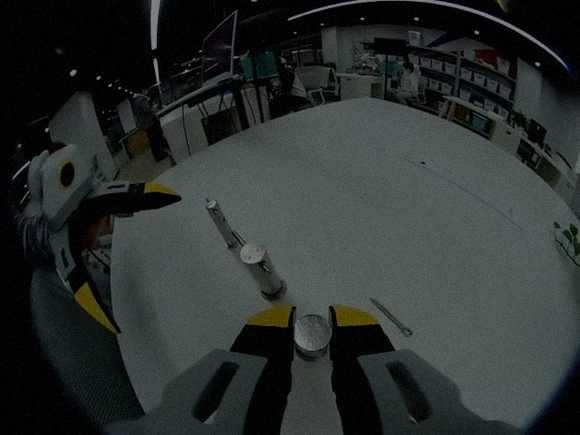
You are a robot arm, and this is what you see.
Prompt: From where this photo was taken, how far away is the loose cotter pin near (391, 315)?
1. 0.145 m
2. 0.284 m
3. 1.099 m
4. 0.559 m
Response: 1.

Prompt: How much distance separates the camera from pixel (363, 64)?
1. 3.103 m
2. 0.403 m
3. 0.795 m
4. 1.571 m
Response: 1.

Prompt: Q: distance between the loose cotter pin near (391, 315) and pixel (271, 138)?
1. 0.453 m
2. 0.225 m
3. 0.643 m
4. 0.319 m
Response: 1.

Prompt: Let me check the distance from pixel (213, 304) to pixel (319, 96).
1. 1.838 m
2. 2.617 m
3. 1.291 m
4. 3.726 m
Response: 2.

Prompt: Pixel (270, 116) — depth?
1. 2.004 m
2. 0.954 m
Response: 1.

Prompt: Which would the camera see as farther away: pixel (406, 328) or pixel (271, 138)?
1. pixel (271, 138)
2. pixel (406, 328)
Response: 1.

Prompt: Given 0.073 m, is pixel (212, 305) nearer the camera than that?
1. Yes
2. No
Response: 2.

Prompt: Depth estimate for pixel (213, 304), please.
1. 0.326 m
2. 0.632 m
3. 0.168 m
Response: 3.

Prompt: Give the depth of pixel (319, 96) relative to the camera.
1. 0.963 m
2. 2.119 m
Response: 2.

